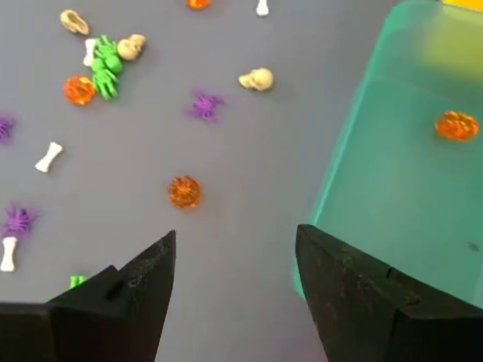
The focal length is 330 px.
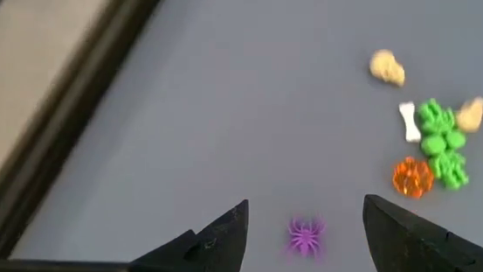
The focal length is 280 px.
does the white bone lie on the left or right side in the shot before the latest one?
left
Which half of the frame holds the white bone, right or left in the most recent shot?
right
